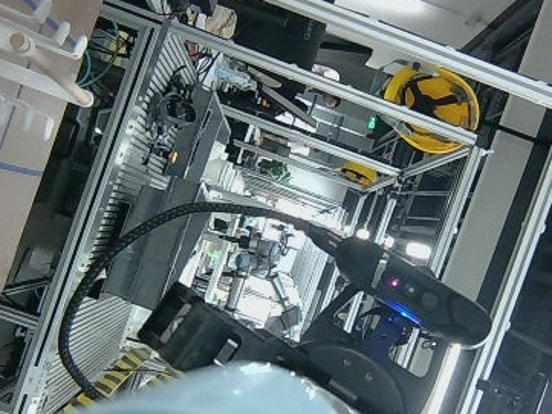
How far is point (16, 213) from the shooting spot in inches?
50.92

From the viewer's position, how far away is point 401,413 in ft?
0.906

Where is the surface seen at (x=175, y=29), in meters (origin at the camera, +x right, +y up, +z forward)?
(-0.278, 0.489, 2.025)

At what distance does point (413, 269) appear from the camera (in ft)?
1.177

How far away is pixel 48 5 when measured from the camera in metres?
0.728

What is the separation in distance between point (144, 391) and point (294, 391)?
34 mm

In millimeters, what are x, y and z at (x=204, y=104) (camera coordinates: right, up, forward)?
(-248, 353, 2506)

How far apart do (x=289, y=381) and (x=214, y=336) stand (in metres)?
0.133

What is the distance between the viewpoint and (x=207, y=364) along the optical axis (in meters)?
0.291

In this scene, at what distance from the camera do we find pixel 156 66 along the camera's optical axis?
2015mm

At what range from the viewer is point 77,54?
85.0 cm

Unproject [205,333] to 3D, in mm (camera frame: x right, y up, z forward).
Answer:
(-29, -53, 292)

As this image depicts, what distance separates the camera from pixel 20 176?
4.142 feet

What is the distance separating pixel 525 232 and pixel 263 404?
1.320m

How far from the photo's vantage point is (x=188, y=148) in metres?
2.477
